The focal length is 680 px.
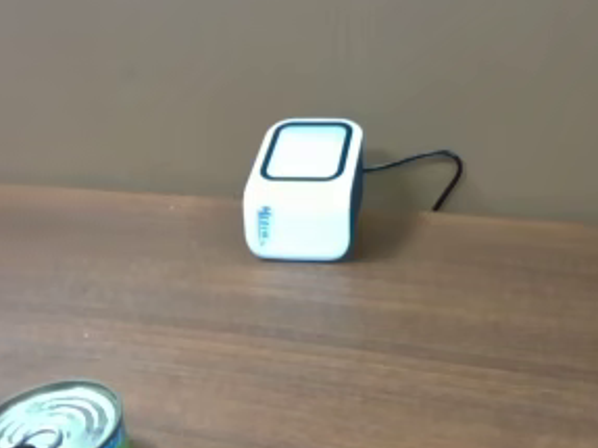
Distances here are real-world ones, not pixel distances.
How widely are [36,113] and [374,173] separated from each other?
38.1 centimetres

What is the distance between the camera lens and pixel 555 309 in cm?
46.2

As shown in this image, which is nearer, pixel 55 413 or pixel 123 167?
pixel 55 413

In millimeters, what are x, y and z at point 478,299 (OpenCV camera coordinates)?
(132, 55, 484)

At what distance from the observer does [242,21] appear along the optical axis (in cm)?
64.3

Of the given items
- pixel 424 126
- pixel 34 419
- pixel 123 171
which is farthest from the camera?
pixel 123 171

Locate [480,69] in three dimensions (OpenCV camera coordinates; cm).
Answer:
(16.0, -13.6, 58.1)

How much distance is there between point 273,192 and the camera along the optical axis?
0.557 metres

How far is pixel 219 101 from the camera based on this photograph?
68.7 centimetres

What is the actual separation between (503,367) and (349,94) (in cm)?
31.9

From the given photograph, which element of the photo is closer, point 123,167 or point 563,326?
point 563,326

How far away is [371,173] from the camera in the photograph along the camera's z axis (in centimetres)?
66.0

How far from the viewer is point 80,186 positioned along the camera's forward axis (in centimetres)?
79.4

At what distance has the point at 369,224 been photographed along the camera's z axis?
0.621m

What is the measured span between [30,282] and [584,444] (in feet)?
1.453

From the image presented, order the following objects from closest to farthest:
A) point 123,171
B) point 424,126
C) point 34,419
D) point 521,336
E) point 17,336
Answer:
point 34,419
point 521,336
point 17,336
point 424,126
point 123,171

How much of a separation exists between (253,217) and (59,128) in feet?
1.039

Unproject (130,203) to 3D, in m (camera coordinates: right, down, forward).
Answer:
(-0.171, -0.021, 0.722)

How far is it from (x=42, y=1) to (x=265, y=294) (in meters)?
0.407

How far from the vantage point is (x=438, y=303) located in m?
0.486

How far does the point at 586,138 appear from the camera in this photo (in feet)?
1.874

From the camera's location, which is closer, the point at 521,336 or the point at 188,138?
the point at 521,336

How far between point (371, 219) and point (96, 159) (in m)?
0.327
